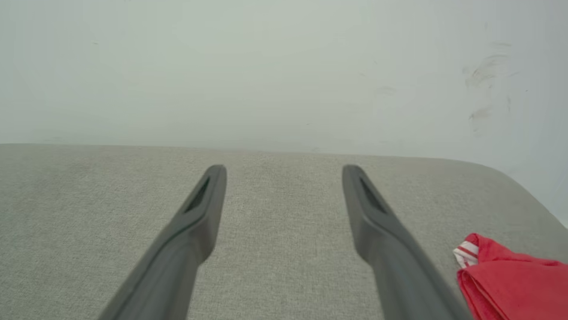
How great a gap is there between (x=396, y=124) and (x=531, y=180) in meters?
0.375

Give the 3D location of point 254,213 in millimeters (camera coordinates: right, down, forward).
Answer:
(-36, 65, 358)

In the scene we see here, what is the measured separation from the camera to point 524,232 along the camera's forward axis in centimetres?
34.8

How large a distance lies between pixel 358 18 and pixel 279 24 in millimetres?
156

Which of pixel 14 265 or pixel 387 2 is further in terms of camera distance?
pixel 387 2

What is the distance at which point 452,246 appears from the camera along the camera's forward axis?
0.320 m

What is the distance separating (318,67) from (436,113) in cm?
28.4

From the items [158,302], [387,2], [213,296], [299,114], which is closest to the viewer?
[158,302]

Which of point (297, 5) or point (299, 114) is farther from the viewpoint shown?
point (299, 114)

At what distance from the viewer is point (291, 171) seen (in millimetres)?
451

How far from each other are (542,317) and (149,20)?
0.758m

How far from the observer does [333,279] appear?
0.279m

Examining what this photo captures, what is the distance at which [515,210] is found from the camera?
388 mm

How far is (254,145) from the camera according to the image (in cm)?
73.3

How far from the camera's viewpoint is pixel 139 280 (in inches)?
2.55

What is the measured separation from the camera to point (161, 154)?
505mm

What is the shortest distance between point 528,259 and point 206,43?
0.640 m

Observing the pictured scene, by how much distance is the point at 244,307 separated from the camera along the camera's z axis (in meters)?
0.254

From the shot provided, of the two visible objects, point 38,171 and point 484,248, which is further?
point 38,171

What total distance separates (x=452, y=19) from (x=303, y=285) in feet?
1.868

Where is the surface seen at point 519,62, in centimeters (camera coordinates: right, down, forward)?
(47.7, -19.8, 57.7)

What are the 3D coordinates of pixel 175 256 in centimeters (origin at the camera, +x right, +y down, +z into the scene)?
(-2.7, 2.4, 7.2)

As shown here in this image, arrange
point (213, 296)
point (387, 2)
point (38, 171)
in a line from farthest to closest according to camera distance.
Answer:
1. point (387, 2)
2. point (38, 171)
3. point (213, 296)
